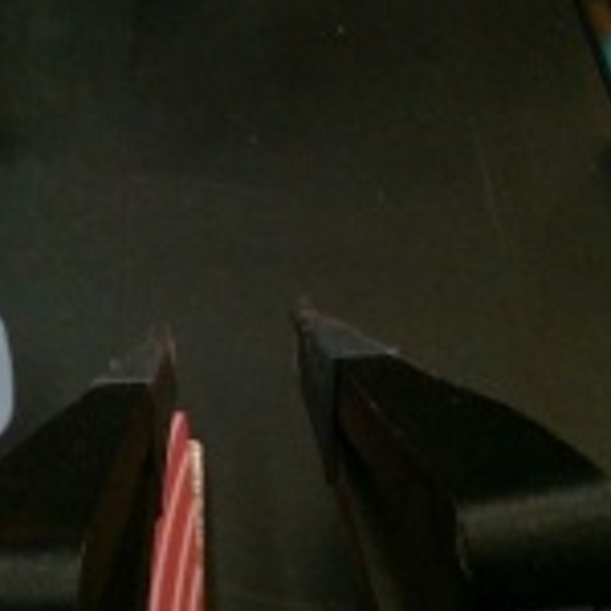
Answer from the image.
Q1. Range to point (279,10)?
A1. 15.7 inches

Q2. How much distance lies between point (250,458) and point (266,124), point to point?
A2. 5.9 inches

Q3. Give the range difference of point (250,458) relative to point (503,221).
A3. -3.8 inches

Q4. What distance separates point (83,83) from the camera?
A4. 13.4 inches

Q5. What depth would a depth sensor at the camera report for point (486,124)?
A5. 15.7 inches

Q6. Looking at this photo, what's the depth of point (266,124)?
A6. 14.1 inches

